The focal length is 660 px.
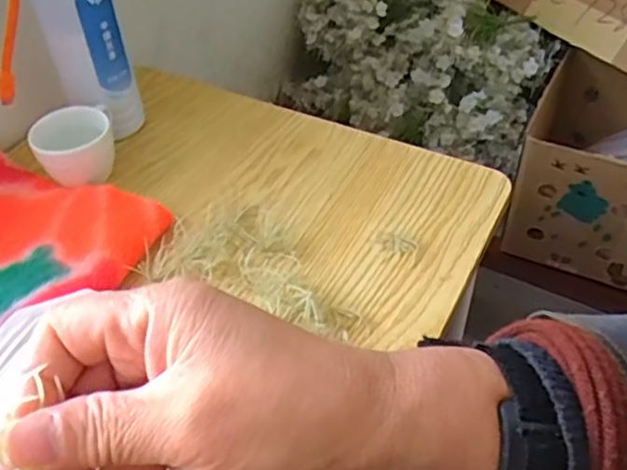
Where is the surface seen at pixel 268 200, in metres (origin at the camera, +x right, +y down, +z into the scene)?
(-0.035, -0.027, 0.510)

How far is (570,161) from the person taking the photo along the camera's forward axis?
655mm

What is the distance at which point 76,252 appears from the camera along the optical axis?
446 mm

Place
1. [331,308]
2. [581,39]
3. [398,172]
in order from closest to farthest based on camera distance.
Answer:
[331,308], [398,172], [581,39]

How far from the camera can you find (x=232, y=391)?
195 mm

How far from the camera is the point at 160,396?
0.200m

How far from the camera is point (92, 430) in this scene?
0.199m

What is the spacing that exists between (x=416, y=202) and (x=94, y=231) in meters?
0.238

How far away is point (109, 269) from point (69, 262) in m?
0.028

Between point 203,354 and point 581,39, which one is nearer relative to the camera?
point 203,354

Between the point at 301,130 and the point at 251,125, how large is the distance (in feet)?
0.158

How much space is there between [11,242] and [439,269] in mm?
300

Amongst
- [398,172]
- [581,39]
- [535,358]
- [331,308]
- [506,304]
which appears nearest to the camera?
[535,358]

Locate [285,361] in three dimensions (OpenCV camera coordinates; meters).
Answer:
(-0.009, 0.039, 0.205)

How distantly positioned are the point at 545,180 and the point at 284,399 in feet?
1.850

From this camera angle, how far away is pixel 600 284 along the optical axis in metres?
0.747

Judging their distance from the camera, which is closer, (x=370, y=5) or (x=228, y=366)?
(x=228, y=366)

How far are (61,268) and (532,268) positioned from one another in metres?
0.547

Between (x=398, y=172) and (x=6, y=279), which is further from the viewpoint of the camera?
(x=398, y=172)

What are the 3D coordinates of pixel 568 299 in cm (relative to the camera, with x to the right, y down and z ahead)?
(30.3, 7.7, 78.1)

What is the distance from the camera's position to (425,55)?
0.823m

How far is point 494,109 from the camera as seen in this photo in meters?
0.796

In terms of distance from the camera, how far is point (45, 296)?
0.419 m
